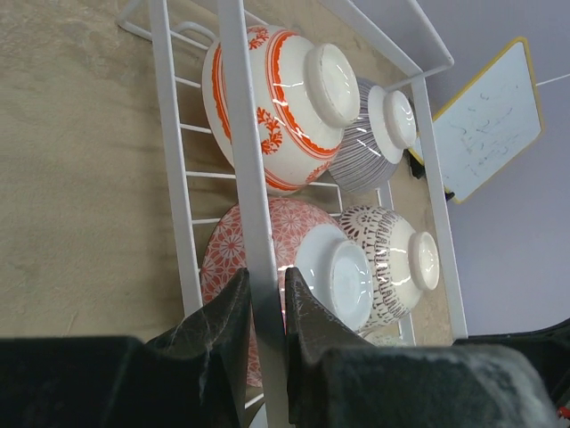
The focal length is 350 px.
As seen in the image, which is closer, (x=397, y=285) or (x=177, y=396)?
(x=177, y=396)

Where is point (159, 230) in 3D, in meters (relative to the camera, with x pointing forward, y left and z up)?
(0.218, 0.082, -0.008)

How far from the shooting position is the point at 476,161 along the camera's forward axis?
643 mm

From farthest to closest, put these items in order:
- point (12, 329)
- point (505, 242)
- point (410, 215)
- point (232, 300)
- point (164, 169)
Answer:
point (505, 242), point (410, 215), point (164, 169), point (12, 329), point (232, 300)

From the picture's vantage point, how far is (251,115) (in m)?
0.129

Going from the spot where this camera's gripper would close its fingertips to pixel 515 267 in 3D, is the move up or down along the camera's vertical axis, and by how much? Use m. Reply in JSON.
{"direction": "down", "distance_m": 0.077}

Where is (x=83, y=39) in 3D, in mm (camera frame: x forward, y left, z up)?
(198, 119, 102)

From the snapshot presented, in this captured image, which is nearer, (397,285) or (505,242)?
(397,285)

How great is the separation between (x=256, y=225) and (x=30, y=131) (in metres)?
0.135

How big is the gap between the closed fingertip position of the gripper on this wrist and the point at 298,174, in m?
0.082

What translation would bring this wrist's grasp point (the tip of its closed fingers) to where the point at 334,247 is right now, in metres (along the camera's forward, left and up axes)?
(0.034, -0.032, 0.009)

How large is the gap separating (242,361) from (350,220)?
0.169 m

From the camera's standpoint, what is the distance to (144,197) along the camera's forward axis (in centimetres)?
21.3

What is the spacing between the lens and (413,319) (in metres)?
0.514

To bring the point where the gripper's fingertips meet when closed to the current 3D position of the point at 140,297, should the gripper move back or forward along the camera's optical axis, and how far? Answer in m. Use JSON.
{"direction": "forward", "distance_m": 0.053}

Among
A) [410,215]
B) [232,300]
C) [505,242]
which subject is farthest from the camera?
[505,242]

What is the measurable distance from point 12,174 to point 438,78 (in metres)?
0.755

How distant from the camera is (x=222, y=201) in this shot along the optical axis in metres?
0.259

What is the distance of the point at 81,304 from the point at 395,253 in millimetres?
198

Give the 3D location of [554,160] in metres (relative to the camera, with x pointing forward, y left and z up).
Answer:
(0.690, -0.534, 0.115)

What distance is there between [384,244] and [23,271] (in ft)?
0.689

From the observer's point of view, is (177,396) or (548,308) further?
(548,308)

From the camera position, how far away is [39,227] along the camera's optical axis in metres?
0.168

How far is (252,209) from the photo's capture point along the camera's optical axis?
124 millimetres

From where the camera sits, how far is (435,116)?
20.15 inches

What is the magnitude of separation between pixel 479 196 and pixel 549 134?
17.9 centimetres

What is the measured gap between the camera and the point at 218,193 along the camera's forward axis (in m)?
0.258
